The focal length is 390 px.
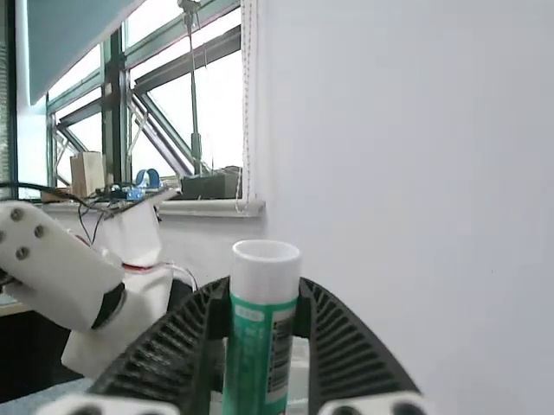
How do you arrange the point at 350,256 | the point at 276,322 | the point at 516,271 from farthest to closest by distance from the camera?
the point at 350,256, the point at 516,271, the point at 276,322

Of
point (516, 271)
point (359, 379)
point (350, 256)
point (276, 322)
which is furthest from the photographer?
point (350, 256)

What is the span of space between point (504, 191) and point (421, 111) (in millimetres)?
139

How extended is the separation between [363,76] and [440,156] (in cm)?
16.3

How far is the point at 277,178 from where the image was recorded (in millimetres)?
690

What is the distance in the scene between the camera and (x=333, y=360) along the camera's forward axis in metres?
0.090

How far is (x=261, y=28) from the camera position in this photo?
27.41 inches

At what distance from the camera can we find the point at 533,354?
1.354ft

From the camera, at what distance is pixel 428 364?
49.9cm

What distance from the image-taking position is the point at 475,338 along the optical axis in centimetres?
45.7

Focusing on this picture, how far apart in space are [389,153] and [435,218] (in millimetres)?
105

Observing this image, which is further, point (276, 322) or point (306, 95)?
point (306, 95)

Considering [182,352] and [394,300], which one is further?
[394,300]

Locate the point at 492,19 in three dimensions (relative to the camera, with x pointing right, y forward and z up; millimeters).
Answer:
(225, 423, 204)

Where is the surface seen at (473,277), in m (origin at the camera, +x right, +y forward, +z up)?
(0.220, 0.455, -0.081)

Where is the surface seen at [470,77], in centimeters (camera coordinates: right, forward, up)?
(21.1, 44.5, 14.8)

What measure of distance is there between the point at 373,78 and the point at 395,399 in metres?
0.522

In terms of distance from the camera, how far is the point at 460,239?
0.464 m

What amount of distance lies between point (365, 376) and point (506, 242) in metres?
0.411

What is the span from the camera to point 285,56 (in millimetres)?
664

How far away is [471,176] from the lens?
0.450 metres

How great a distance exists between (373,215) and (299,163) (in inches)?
6.56

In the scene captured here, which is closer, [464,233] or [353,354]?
[353,354]
